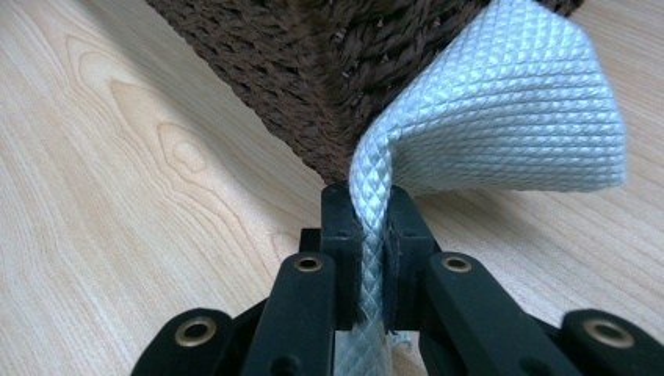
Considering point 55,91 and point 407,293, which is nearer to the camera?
point 407,293

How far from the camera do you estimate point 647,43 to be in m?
0.162

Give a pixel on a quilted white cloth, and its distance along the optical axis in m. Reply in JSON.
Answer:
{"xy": [501, 110], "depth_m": 0.081}

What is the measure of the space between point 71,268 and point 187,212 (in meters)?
0.061

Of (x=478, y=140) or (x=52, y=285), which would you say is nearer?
(x=478, y=140)

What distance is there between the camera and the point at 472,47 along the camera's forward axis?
0.083 meters

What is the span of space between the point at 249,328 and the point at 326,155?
6.6 centimetres

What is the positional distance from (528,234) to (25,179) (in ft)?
0.844

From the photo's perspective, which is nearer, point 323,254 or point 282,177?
point 323,254

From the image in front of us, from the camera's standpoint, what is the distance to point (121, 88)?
20.9cm

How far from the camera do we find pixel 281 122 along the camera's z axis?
0.148 metres

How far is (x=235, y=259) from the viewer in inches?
5.90

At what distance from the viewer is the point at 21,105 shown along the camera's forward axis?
21.8 centimetres

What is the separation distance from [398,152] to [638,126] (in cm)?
12.8

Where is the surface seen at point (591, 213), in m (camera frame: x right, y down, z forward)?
(0.103, 0.010, 0.134)

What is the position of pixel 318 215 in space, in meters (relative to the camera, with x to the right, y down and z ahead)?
(-0.006, 0.012, 0.152)

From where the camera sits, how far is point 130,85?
0.208 metres

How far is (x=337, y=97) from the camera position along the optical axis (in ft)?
0.315
